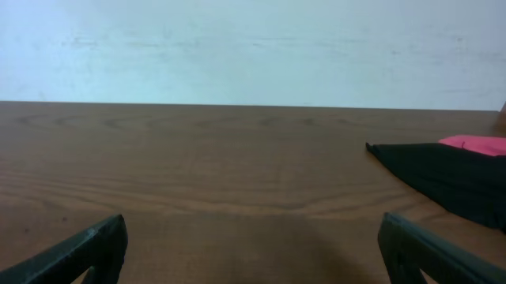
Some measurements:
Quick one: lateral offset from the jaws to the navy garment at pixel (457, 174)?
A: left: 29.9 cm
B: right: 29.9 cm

B

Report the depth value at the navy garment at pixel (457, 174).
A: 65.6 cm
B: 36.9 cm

B

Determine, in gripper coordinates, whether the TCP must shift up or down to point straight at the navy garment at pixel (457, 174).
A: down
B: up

A

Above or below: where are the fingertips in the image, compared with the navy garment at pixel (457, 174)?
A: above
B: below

B

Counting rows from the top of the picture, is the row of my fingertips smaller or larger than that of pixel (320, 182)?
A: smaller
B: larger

B

